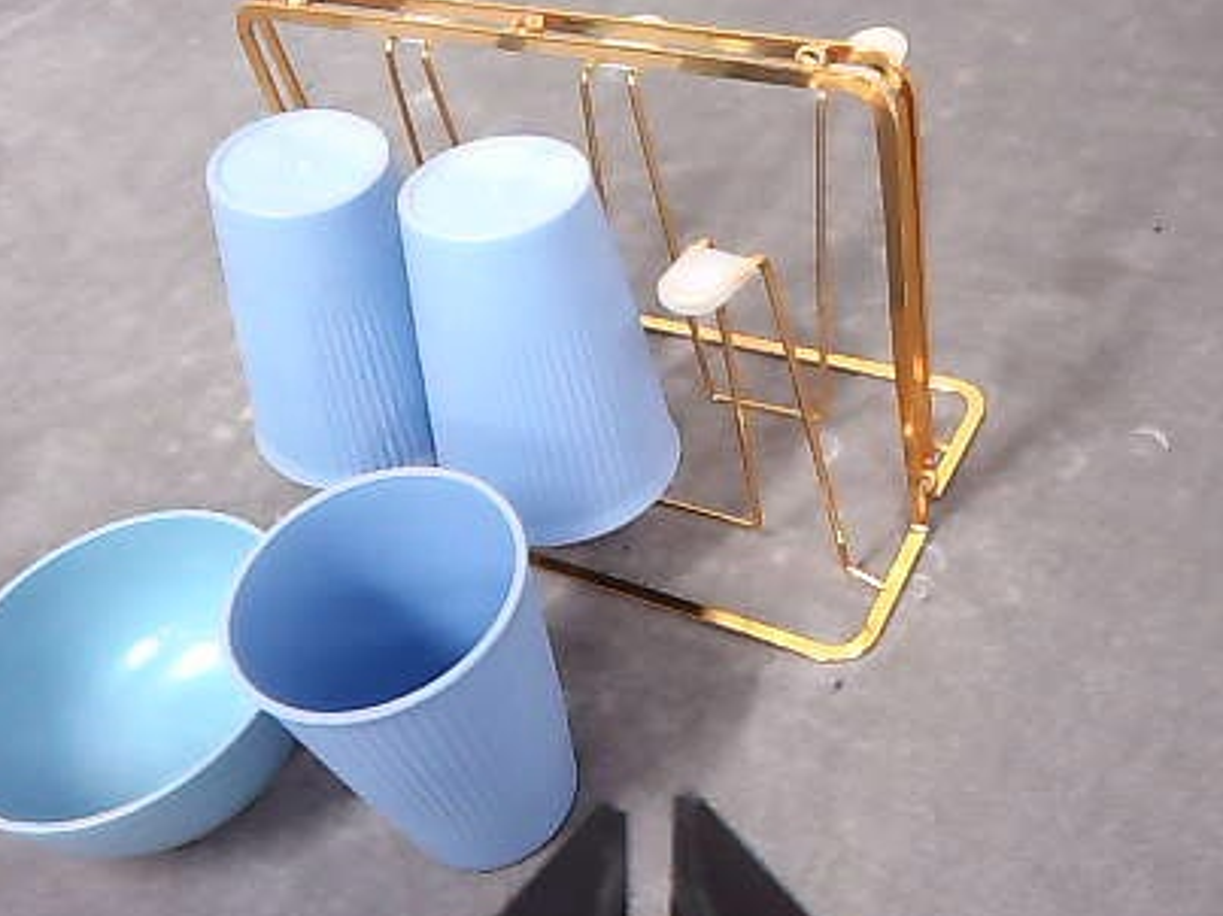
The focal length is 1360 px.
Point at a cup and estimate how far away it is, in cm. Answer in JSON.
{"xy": [386, 617], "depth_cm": 40.0}
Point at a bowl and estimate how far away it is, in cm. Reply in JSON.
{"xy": [95, 729], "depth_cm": 46.7}
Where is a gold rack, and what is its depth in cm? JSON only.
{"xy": [614, 47], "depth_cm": 37.2}
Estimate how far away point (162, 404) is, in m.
0.597
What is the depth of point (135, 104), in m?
0.779
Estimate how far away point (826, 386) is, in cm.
51.6
